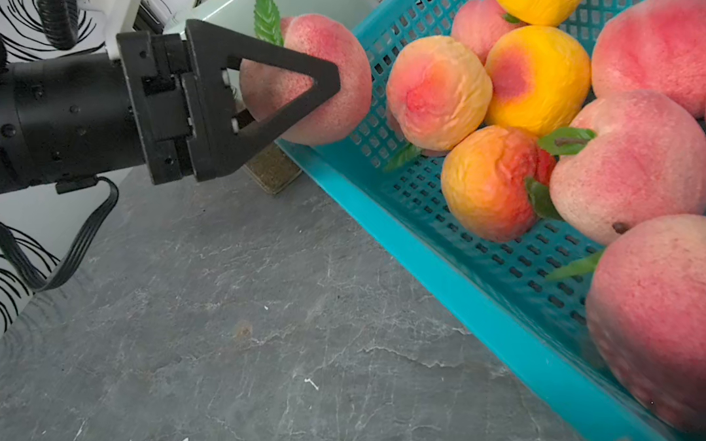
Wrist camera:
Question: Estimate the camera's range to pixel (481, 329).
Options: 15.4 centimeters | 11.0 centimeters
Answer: 15.4 centimeters

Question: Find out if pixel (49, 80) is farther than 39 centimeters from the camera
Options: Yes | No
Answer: No

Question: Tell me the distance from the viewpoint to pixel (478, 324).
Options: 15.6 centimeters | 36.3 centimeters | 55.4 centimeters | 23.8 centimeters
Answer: 15.6 centimeters

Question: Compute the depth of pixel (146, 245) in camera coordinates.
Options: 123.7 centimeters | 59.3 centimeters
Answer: 59.3 centimeters

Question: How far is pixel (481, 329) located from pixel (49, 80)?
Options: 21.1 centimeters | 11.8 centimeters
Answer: 21.1 centimeters

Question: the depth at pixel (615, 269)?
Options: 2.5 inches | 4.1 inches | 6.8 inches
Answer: 6.8 inches

